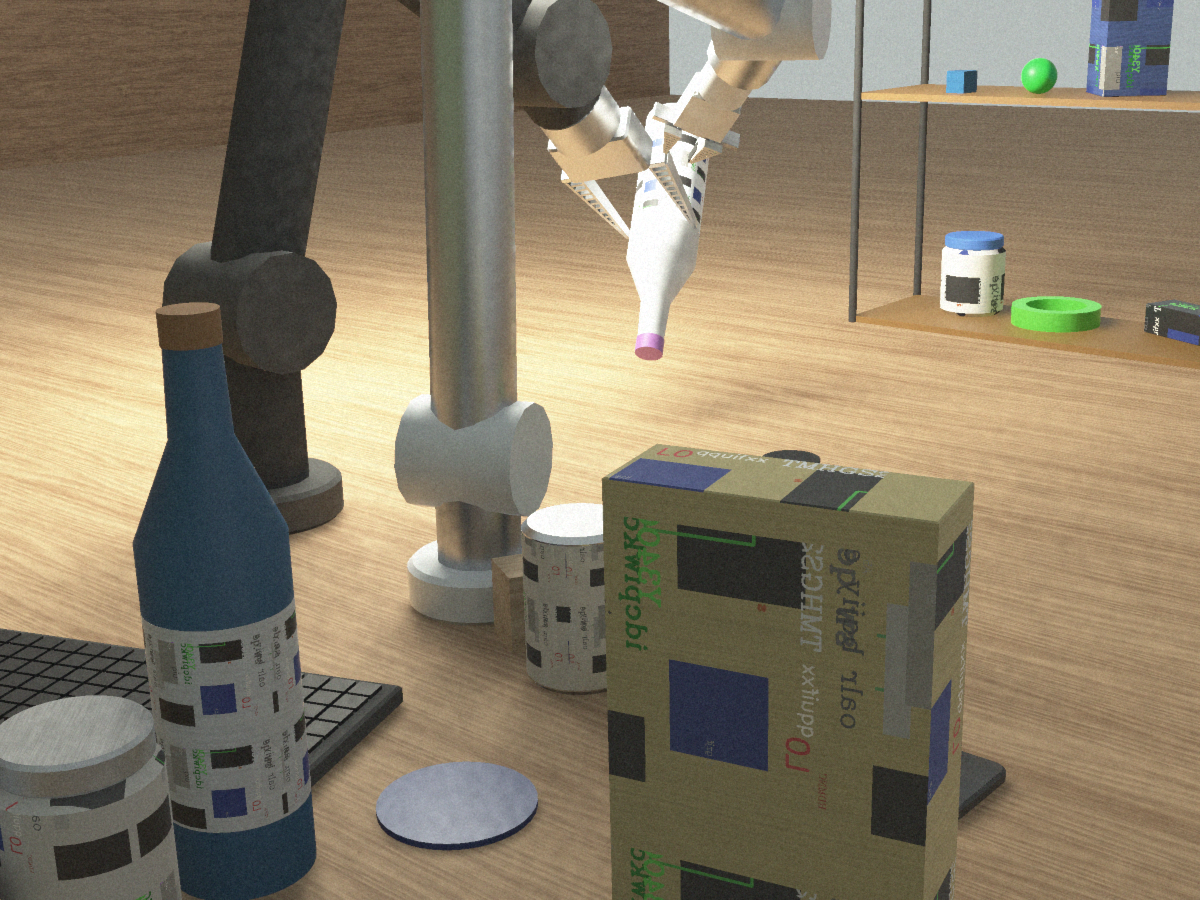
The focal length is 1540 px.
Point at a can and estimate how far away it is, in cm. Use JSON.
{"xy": [565, 598], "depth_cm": 98.6}
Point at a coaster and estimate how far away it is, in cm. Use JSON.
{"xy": [456, 805], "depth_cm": 87.0}
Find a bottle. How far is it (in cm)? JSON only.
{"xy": [663, 240], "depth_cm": 165.0}
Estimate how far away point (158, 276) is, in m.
2.53
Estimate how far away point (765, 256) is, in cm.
257.6
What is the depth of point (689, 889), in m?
0.75
